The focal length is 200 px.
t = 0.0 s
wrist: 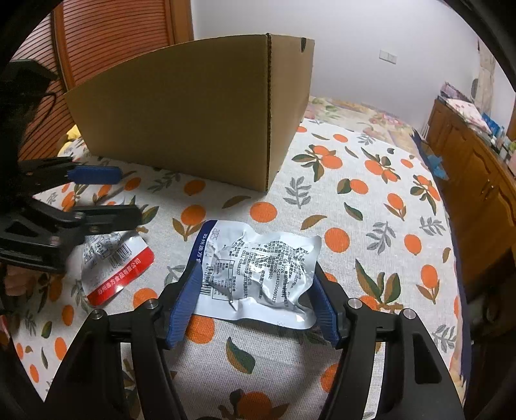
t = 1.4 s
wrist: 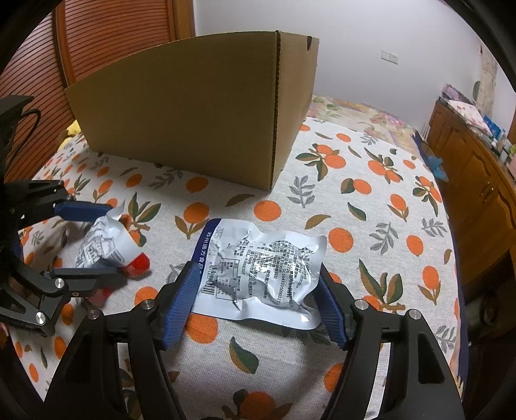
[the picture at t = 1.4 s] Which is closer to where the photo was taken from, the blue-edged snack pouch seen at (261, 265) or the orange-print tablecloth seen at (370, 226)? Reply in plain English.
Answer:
The blue-edged snack pouch is closest.
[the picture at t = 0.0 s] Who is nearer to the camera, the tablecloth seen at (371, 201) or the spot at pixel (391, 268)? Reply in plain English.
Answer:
That would be the spot at pixel (391, 268).
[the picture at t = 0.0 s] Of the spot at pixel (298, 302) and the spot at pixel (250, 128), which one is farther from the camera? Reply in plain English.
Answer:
The spot at pixel (250, 128) is the farther one.
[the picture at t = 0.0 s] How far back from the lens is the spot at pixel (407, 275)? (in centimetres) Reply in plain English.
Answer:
Somewhere near 11.2 cm.
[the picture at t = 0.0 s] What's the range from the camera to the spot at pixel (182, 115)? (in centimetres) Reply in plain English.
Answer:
That's 12.9 cm.
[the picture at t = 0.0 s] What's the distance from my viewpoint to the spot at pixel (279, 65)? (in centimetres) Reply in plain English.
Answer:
Somewhere near 9.7 cm.
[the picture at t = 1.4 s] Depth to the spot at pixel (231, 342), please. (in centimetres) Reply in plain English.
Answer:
Roughly 9.6 cm from the viewpoint.
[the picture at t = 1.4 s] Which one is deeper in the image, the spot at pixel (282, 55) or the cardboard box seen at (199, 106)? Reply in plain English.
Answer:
The cardboard box seen at (199, 106) sits farther back.
